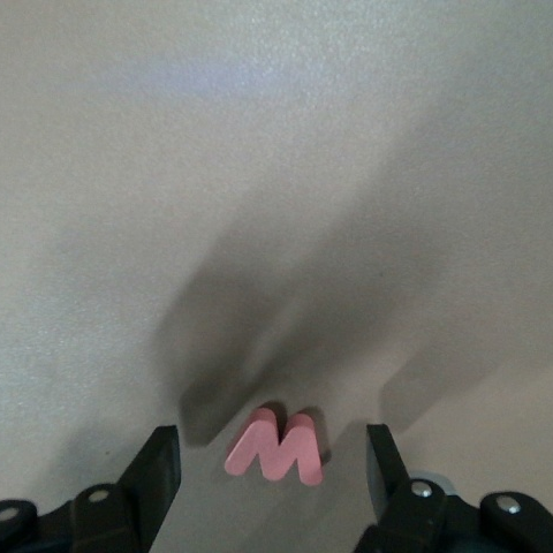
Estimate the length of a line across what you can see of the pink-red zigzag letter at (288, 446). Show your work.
Real size: about 3.0 cm
Edge pixels: (234, 439), (318, 451)
Apparent size = sqrt((318 - 234)^2 + (451 - 439)^2) = 85 px
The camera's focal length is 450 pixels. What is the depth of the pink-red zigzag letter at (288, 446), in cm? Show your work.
Distance = focal length * real size / apparent size = 450 * 3.0 / 85 = 15.9 cm
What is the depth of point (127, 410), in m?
0.159
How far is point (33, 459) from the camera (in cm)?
16.2
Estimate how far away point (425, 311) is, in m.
0.155
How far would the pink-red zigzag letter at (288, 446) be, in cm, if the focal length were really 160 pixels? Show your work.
Distance = focal length * real size / apparent size = 160 * 3.0 / 85 = 5.6 cm
